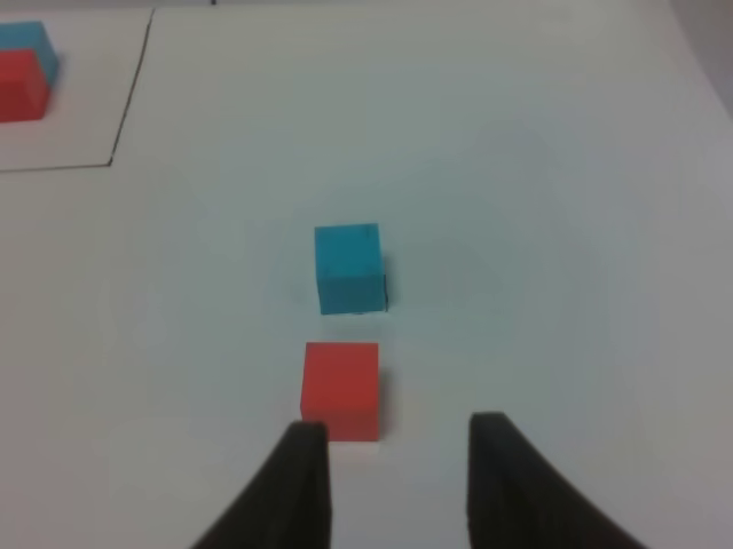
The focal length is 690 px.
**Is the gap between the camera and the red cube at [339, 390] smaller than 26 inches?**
Yes

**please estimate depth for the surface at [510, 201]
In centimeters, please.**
50.1

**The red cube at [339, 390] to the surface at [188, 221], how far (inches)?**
7.9

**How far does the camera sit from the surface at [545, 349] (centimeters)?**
42.1

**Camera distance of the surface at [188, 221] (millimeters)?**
497

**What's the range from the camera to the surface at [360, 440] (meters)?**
0.385

